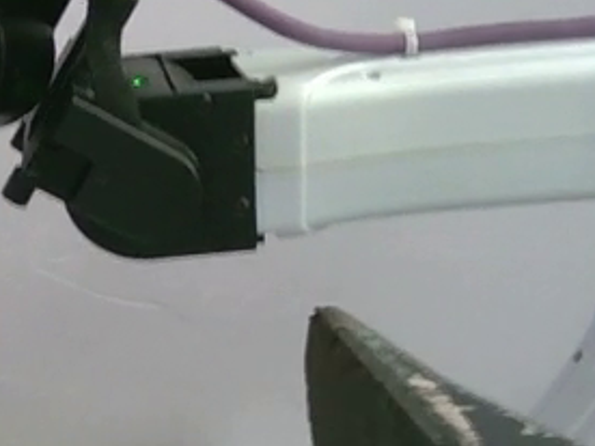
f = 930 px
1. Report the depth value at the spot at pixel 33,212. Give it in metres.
Roughly 0.661 metres.
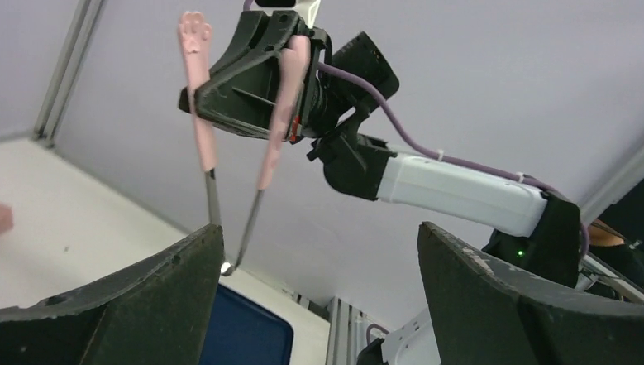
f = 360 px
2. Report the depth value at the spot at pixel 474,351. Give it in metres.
Roughly 0.090 metres.
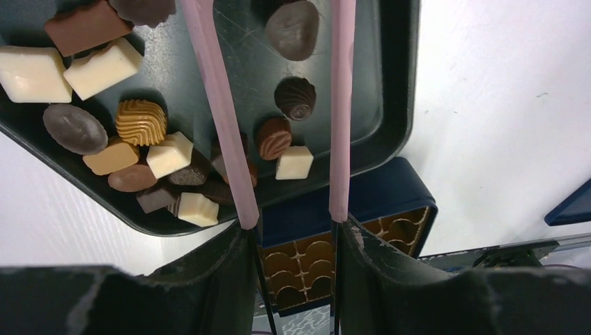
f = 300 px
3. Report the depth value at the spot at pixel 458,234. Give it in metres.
Roughly 0.477 metres.
